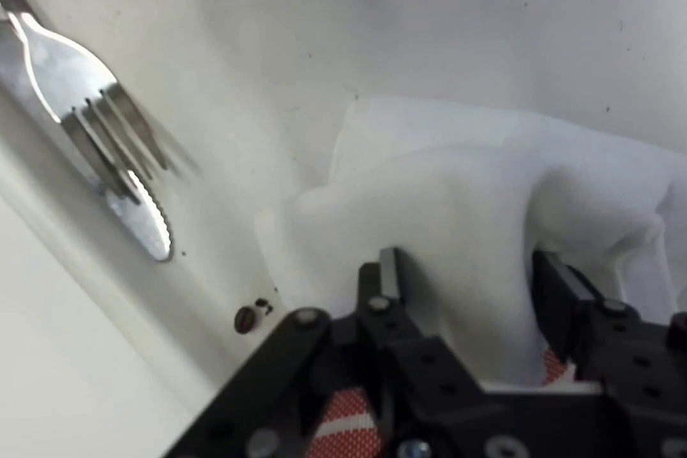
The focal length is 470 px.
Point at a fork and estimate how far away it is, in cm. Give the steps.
Position in the image: (87, 102)
Edges: (46, 111), (105, 65)
Span in the image = sqrt((105 - 46)^2 + (111 - 65)^2) = 75 px
True span: about 2.8 cm
Distance from the camera = focal length * true span / span in the image = 470 * 2.8 / 75 = 17.5 cm
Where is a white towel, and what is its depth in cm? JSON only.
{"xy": [467, 185], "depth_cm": 13.6}
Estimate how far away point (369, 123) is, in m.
0.180
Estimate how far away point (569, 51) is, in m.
0.183
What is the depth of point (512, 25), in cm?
18.2
